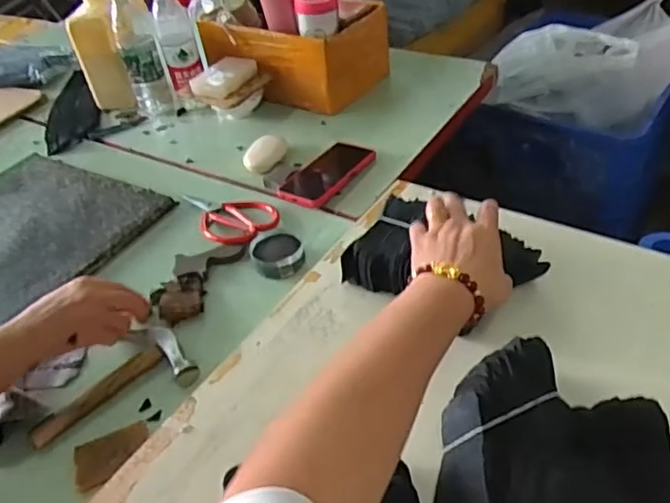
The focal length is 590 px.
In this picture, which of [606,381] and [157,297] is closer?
[606,381]

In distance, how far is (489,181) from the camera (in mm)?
1212

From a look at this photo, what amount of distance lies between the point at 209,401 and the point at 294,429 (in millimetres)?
253

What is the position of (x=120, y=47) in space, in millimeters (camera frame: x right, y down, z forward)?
(-374, -356, 1050)

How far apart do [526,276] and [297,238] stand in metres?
0.308

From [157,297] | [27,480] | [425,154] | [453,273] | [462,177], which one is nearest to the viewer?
[453,273]

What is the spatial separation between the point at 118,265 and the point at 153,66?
1.528ft

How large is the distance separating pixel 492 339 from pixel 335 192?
0.377 meters

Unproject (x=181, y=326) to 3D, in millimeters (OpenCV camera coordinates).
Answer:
(-176, 86, 693)

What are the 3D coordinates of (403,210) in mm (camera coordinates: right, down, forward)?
(75, -44, 643)

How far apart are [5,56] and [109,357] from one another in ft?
3.048

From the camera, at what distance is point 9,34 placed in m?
1.830

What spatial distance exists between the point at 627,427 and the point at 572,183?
965 mm

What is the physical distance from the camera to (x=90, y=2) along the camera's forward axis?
3.534ft

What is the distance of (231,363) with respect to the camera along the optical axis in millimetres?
583

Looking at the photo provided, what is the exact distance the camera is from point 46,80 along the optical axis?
50.24 inches

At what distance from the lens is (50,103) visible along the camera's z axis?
4.015ft

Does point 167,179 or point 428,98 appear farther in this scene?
point 428,98

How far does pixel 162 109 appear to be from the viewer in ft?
3.697

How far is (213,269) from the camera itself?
0.762 m

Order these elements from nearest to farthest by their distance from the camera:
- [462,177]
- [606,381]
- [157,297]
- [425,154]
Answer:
1. [606,381]
2. [157,297]
3. [425,154]
4. [462,177]

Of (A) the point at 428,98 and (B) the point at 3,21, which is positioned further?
(B) the point at 3,21

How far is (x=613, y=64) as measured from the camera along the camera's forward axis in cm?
111.9
